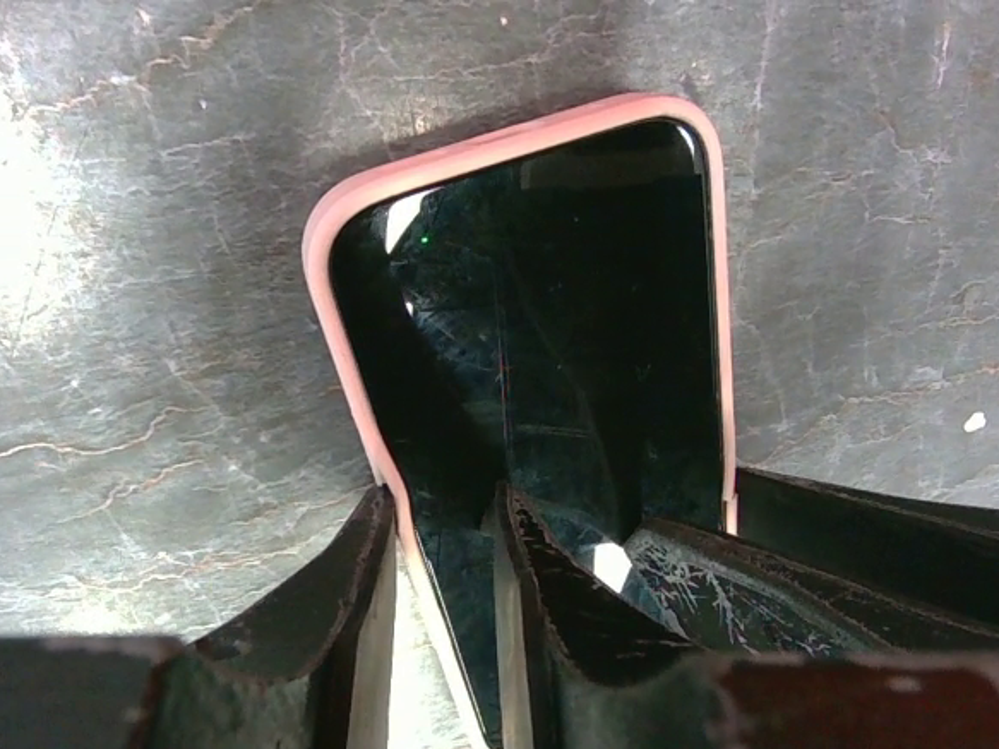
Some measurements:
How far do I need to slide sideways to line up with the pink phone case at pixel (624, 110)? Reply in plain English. The TCP must translate sideways to align with the pink phone case, by 0.031 metres to the right.
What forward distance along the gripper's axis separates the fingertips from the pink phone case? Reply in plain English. Looking down the gripper's axis, the fingertips are behind the pink phone case by 0.040 metres.
